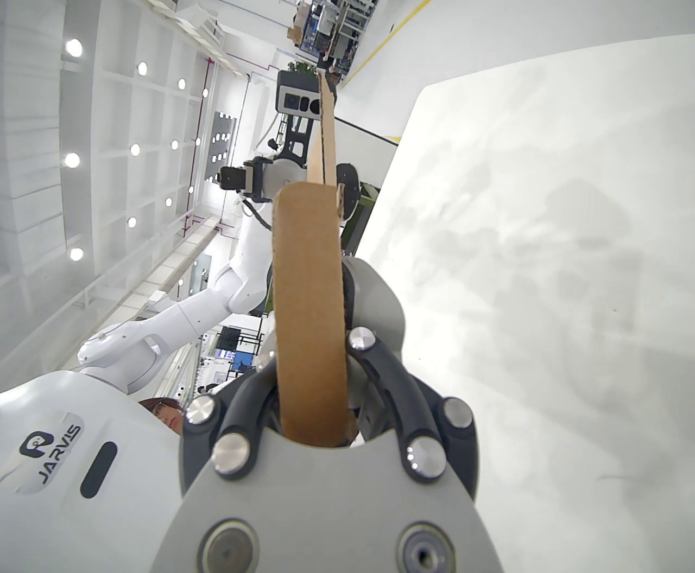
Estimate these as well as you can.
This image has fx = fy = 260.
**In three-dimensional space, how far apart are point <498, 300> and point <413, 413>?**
~26.2 cm

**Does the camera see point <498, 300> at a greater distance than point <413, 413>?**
Yes.

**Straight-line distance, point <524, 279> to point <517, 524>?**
Somewhere around 22.2 cm.

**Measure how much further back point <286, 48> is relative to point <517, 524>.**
By about 374.0 cm.

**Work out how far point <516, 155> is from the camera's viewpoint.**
Close to 29.5 cm.

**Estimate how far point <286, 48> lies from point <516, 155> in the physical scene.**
The distance is about 509.7 cm.

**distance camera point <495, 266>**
Roughly 29.3 cm.

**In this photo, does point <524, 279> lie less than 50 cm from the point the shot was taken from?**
Yes.

